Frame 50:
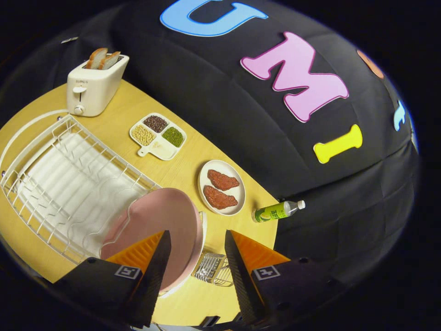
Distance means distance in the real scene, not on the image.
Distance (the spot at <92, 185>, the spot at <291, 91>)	654 millimetres
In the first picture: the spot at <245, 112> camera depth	521 millimetres
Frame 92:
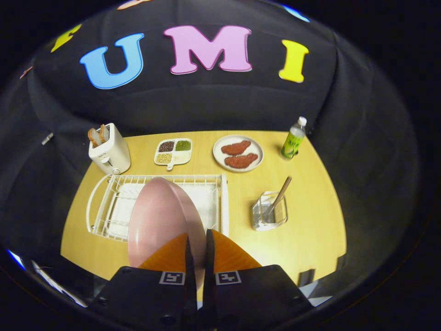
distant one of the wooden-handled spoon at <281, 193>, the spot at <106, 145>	The spot at <106, 145>
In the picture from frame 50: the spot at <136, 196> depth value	291 millimetres
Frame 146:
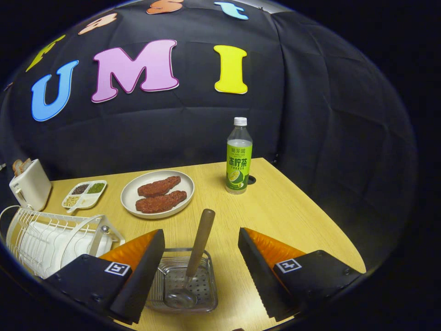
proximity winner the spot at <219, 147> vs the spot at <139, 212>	The spot at <139, 212>
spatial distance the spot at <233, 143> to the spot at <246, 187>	123 millimetres
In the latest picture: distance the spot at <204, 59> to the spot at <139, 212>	637 millimetres
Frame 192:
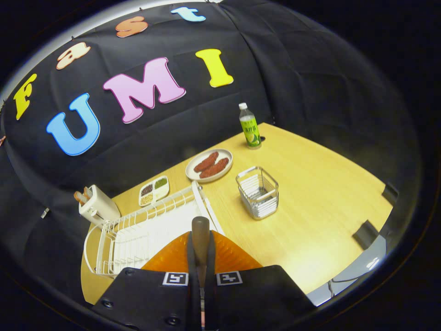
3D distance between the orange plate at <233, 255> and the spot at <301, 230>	264 millimetres
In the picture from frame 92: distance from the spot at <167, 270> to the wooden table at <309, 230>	466 millimetres
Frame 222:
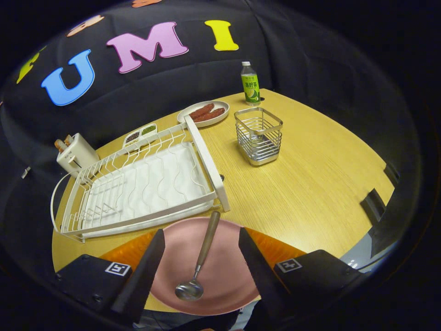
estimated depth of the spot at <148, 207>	272 millimetres
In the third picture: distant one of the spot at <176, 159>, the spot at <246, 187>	The spot at <176, 159>
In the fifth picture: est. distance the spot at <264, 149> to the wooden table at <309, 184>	117 millimetres
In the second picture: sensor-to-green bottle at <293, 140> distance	479 millimetres
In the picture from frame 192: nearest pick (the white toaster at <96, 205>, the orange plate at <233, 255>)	The orange plate
